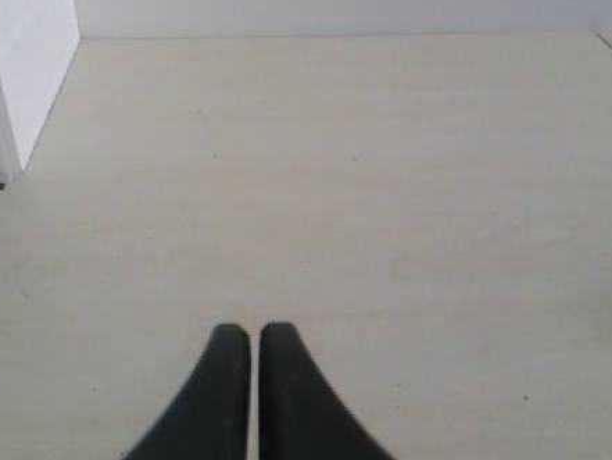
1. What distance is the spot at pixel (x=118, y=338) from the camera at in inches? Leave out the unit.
13.9
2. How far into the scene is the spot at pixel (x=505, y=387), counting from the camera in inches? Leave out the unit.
13.4
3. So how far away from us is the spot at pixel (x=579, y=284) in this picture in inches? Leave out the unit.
15.8
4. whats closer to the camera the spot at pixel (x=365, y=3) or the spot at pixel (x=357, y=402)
spot at pixel (x=357, y=402)
